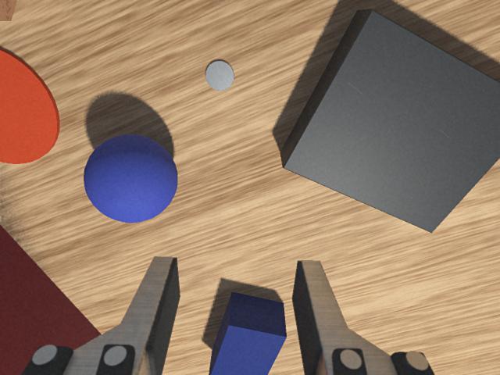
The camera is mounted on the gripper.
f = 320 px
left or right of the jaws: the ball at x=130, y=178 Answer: left
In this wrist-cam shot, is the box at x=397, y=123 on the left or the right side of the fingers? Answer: right
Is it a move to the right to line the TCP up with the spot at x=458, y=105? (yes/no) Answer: yes
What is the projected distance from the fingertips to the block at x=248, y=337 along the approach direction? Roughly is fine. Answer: 12 cm
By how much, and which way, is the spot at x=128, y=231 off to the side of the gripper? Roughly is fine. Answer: 11 cm to the left
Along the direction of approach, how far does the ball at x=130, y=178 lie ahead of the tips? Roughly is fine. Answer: 11 cm
